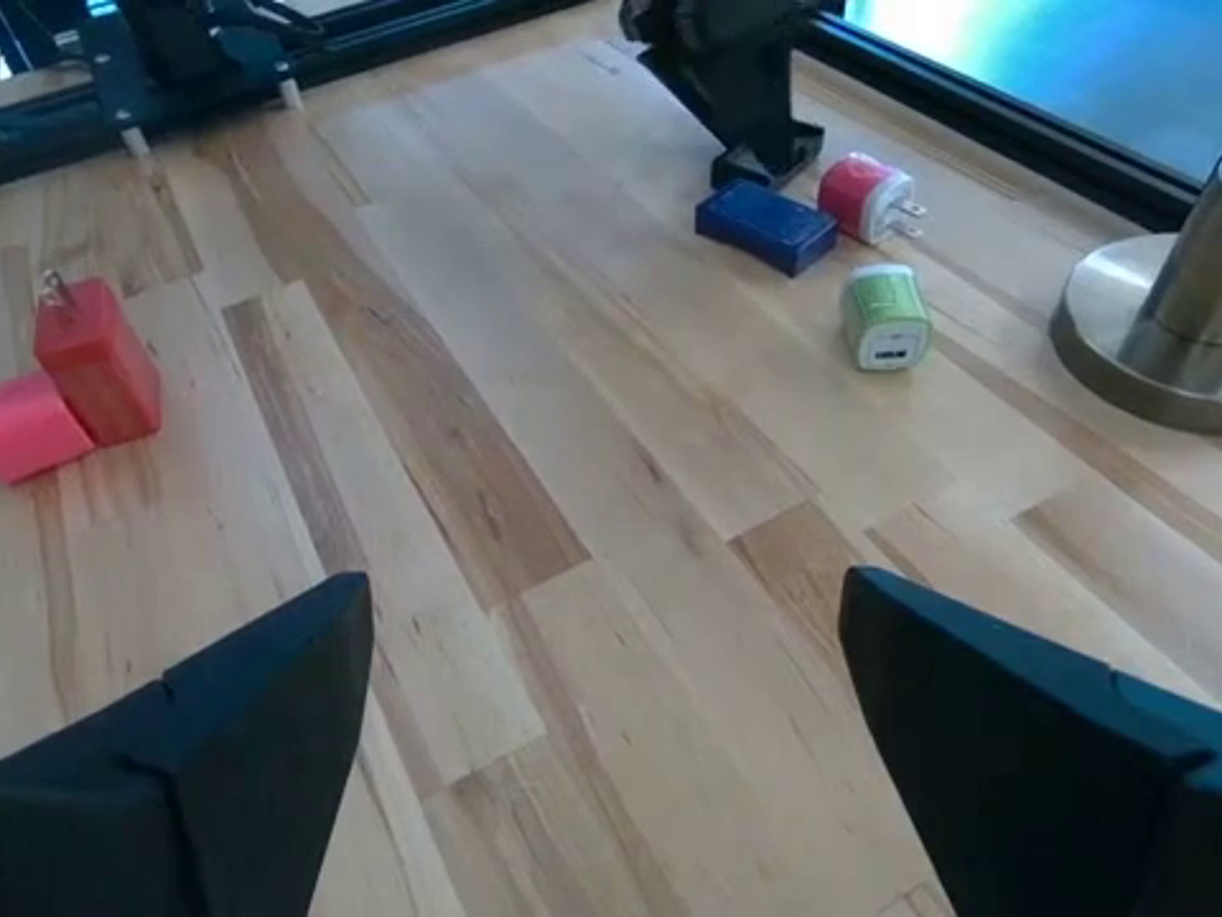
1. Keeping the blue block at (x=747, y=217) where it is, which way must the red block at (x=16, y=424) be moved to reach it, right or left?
Right.
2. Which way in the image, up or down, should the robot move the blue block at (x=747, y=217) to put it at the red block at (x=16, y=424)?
Down.
